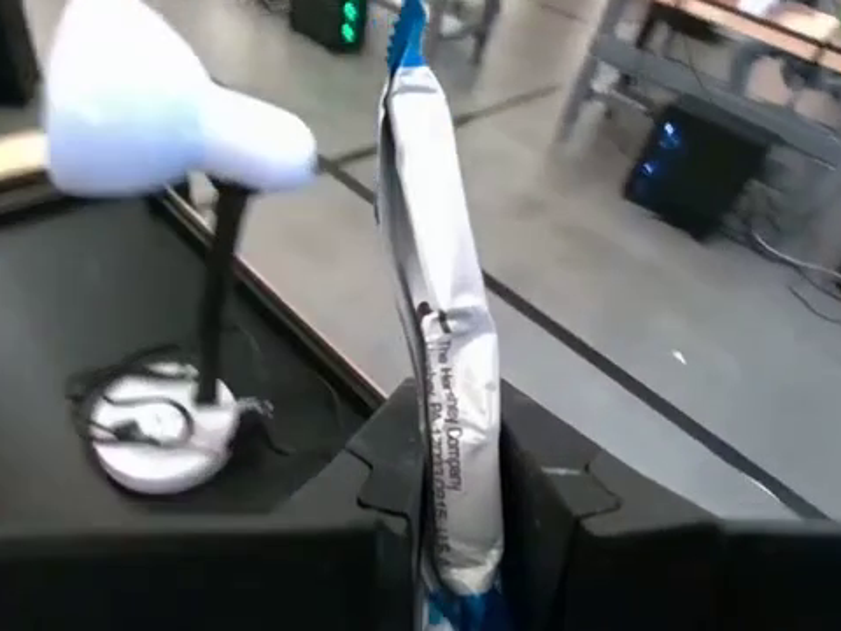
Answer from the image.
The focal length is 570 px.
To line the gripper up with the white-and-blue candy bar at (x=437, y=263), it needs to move 0.5 centimetres to the left.
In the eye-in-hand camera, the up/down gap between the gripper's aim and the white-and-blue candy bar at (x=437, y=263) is 3.3 centimetres up.
